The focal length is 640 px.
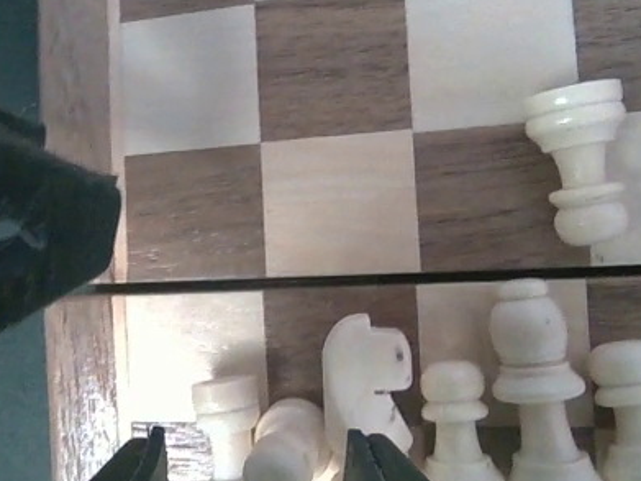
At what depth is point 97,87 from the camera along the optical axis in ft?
0.455

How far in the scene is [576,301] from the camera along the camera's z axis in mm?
126

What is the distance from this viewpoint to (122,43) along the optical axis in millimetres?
138

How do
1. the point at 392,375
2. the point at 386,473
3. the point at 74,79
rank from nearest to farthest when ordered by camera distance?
the point at 386,473 < the point at 392,375 < the point at 74,79

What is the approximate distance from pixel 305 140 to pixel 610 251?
0.200 feet

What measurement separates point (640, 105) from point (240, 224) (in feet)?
0.257

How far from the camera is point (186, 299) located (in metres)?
0.135

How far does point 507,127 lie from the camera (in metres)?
0.128

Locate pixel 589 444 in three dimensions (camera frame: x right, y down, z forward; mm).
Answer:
(49, 38, 125)

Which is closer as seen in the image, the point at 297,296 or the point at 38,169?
the point at 38,169

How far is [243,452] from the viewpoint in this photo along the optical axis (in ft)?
0.408

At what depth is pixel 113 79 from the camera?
0.453 ft

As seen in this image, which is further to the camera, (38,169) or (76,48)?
(76,48)

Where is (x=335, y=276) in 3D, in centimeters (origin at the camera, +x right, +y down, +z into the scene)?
(0.3, 0.7, 13.2)

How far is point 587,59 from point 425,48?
0.030 m

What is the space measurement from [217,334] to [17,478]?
0.080 meters

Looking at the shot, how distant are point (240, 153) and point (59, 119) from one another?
1.70 inches

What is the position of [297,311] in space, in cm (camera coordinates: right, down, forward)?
(-0.5, 1.4, 13.2)

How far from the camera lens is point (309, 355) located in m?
0.131

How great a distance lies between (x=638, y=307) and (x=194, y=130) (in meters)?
0.092

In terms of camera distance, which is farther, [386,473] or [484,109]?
[484,109]

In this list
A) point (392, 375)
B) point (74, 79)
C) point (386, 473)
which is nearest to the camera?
point (386, 473)

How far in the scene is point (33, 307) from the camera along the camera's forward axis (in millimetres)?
87
